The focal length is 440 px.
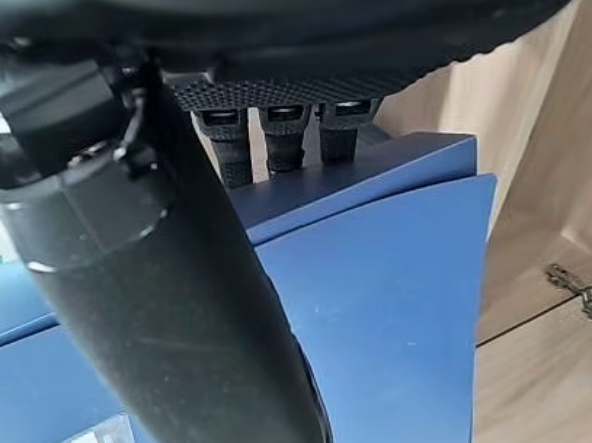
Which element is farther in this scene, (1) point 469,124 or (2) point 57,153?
(1) point 469,124

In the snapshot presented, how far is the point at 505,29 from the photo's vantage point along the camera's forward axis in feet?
0.21

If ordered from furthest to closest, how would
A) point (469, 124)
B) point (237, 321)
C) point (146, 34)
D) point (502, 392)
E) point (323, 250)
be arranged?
point (502, 392) > point (469, 124) > point (323, 250) > point (237, 321) > point (146, 34)

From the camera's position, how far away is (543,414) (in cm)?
64.5

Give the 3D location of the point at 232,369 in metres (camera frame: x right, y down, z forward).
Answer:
(-0.011, 0.026, 0.077)

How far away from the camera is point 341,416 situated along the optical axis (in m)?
0.18

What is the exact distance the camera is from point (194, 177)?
0.216ft

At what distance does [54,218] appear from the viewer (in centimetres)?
5.7

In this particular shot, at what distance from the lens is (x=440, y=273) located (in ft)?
0.52

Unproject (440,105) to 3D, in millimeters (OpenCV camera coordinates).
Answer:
(154, -127, 510)

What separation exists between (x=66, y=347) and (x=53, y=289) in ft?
0.24

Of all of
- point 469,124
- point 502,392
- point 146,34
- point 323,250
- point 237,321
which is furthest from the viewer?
point 502,392

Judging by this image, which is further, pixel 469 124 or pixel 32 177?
pixel 469 124

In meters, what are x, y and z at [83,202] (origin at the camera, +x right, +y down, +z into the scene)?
(-0.029, -0.003, 0.057)

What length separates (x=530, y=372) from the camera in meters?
0.67

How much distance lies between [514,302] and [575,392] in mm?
138

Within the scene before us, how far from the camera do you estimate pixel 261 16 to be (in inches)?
1.99

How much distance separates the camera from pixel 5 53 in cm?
5.2

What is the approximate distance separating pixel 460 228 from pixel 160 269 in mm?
114

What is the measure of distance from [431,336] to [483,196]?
0.06m

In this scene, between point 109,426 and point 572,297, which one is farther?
point 572,297

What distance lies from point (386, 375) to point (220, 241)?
0.13 metres

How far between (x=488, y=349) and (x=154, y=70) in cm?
71.9
